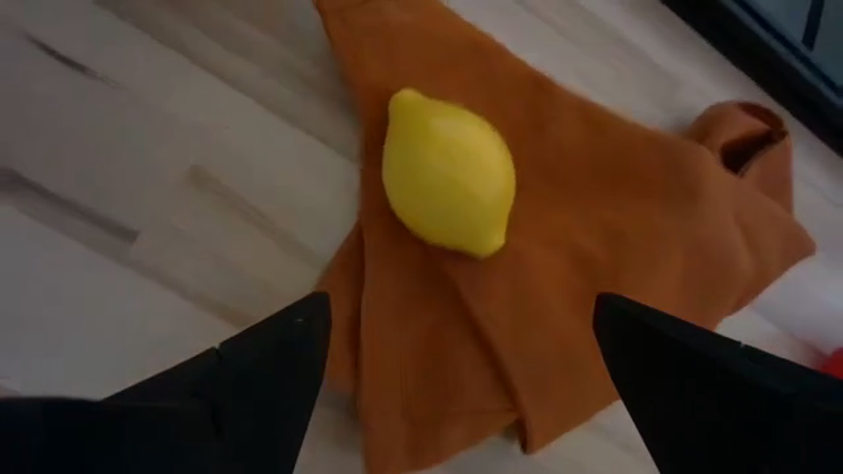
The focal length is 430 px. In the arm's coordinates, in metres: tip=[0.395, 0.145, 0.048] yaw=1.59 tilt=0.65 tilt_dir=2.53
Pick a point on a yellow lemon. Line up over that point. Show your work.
Yellow lemon: pixel (448, 171)
Spot straight below the gripper: (404, 314)
Error right in the image ~ 0.004 m
Error up in the image ~ 0.043 m
Image right, in the arm's axes = (cos(yaw), sin(yaw)) = (cos(1.59), sin(1.59)) = (-0.019, 1.000)
Image up, in the arm's axes = (-sin(yaw), cos(yaw)) = (-1.000, -0.019)
Move = error right * image right + error up * image up = 0.004 * (-0.019, 1.000) + 0.043 * (-1.000, -0.019) = (-0.043, 0.003) m
Target = tip + move = (0.395, 0.145) + (-0.043, 0.003) = (0.352, 0.148) m
Length of the move = sqrt((-0.043)**2 + 0.003**2) = 0.043 m
Already lined up (within 0.02 m)? 0.043 >= 0.02, so no
